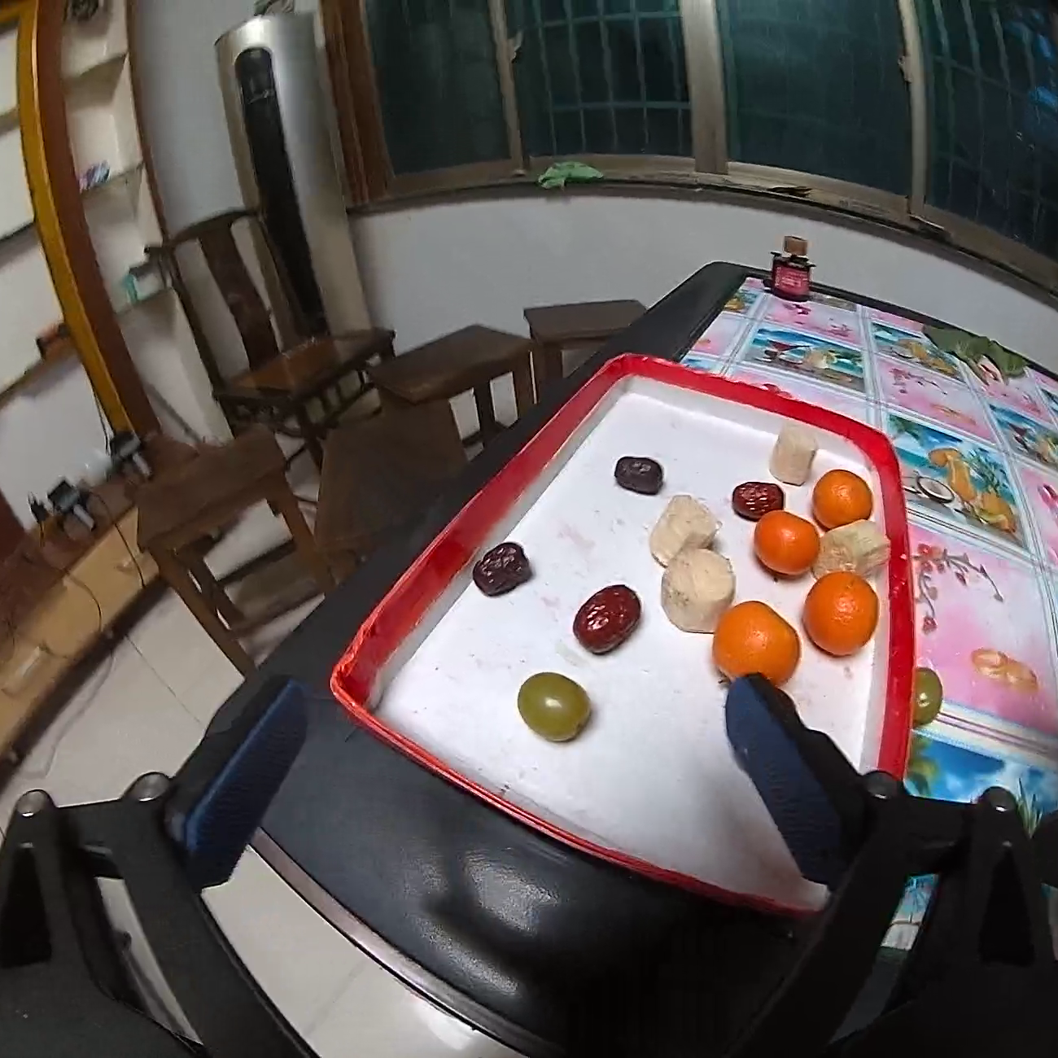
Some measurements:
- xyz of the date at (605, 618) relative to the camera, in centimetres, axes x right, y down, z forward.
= (3.5, 3.3, 19.2)
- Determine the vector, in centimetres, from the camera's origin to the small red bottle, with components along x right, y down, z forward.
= (37.8, -35.5, 54.3)
